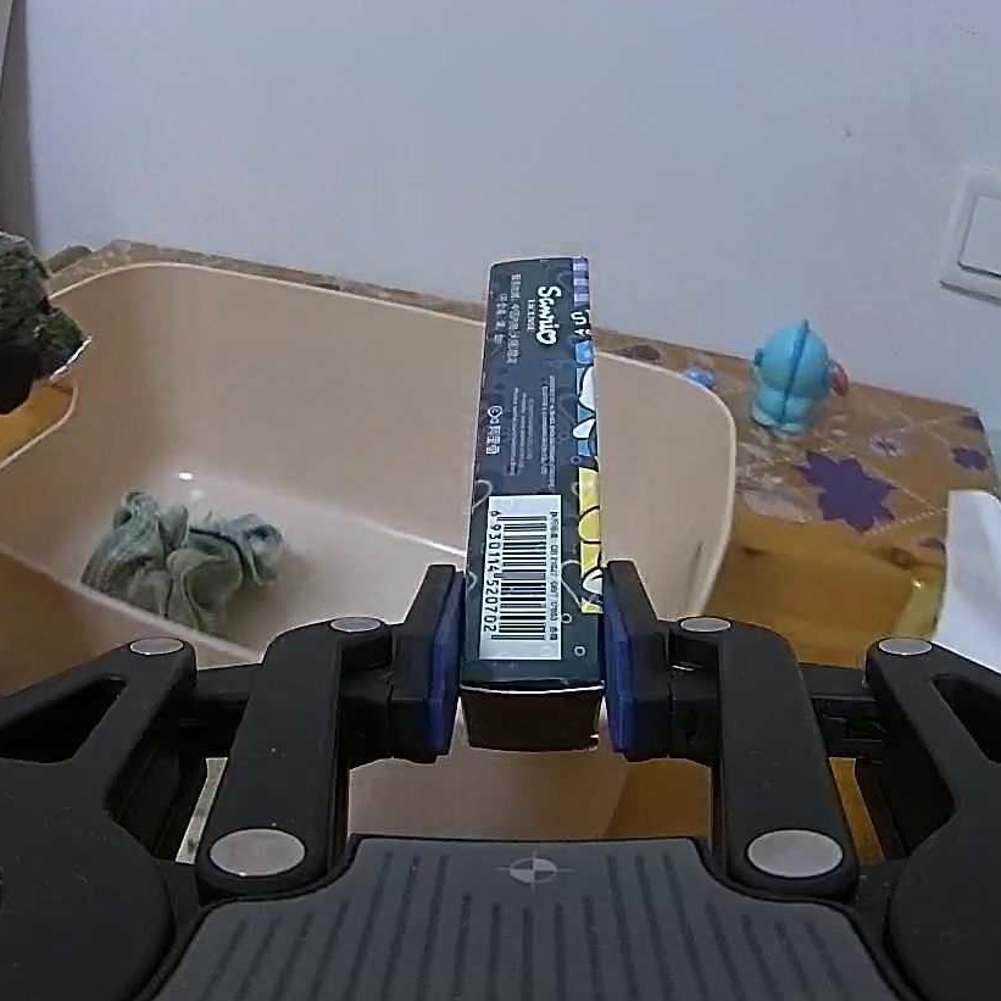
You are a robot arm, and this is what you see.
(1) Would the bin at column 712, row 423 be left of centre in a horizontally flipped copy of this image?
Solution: Yes
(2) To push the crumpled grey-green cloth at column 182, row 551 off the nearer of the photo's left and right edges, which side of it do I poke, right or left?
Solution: Right
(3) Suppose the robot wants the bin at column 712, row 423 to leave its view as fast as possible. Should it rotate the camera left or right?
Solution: Left
